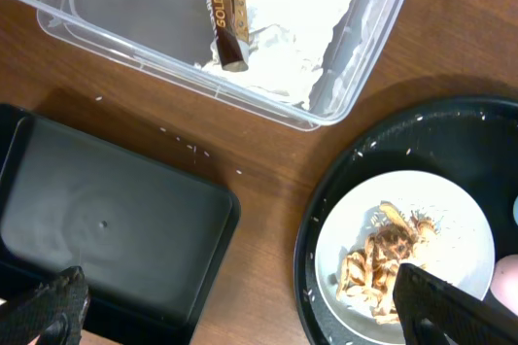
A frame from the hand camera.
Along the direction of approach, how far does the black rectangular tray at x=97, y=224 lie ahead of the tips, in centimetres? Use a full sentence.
The approach-axis offset between the TCP and the black rectangular tray at x=97, y=224 is 22cm.

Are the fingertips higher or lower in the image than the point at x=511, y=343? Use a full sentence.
The fingertips are higher in the image.

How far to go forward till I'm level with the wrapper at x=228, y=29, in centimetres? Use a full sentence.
The approach depth from the fingertips to the wrapper at x=228, y=29 is about 25cm.

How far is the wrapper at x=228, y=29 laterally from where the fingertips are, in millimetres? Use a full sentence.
The lateral shift required before the jaws line up with the wrapper at x=228, y=29 is 14mm left.

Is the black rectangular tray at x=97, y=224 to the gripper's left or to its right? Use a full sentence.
From the hand's current position, the black rectangular tray at x=97, y=224 is to the left.

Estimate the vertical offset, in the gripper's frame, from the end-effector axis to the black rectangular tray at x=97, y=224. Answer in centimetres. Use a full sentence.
The gripper's vertical error to the black rectangular tray at x=97, y=224, expressed in its own frame, is 14cm down.

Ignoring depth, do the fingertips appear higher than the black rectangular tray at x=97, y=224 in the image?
No.

